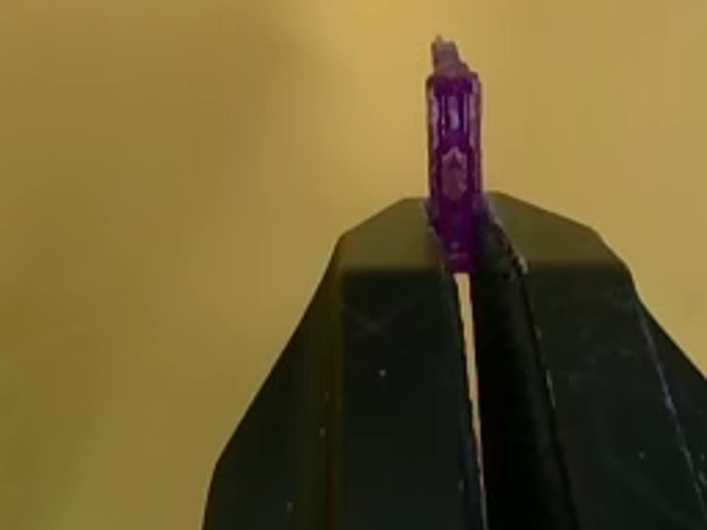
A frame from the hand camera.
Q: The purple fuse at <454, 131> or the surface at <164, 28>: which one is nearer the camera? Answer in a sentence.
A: The purple fuse at <454, 131> and the surface at <164, 28> differ in depth, and the closer of them is the purple fuse at <454, 131>.
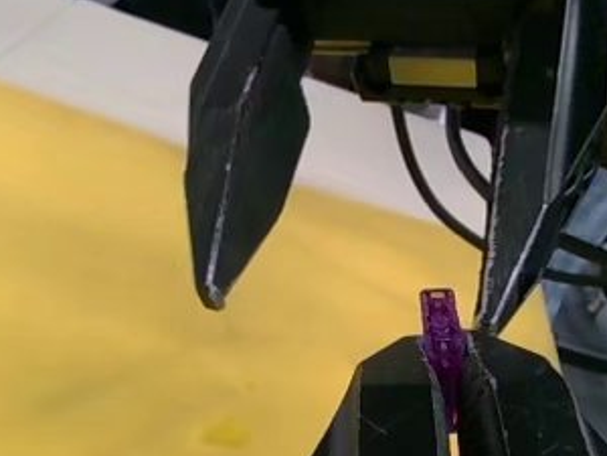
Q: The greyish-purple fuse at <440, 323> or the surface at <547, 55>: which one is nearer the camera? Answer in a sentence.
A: The greyish-purple fuse at <440, 323> and the surface at <547, 55> differ in depth, and the closer of them is the greyish-purple fuse at <440, 323>.
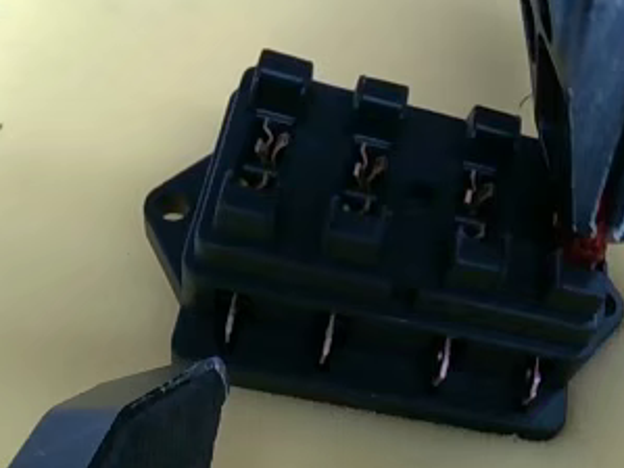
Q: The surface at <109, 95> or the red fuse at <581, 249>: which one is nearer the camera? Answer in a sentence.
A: The surface at <109, 95> and the red fuse at <581, 249> differ in depth, and the closer of them is the red fuse at <581, 249>.
